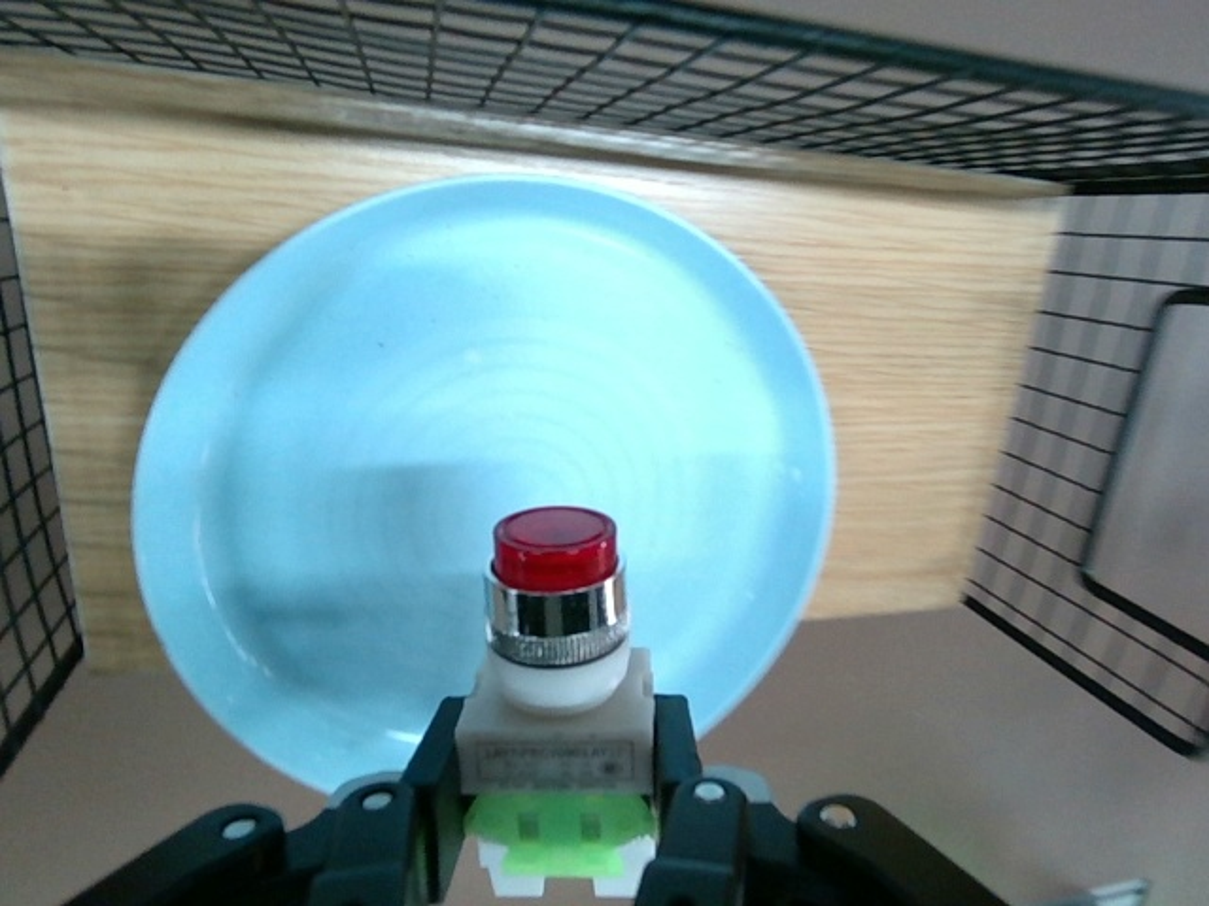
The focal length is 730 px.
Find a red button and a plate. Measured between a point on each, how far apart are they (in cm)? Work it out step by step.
Red button: pixel (558, 625), depth ≈ 13.2 cm
Plate: pixel (286, 474), depth ≈ 19.3 cm
Gap across the image ≈ 8.1 cm
Depth gap = 19.3 - 13.2 = 6.1 cm
Straight-line distance = sqrt(gap across the image^2 + depth gap^2) = sqrt(8.1^2 + 6.1^2) = 10.1 cm
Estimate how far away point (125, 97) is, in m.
0.161
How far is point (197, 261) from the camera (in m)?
0.175
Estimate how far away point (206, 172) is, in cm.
16.8
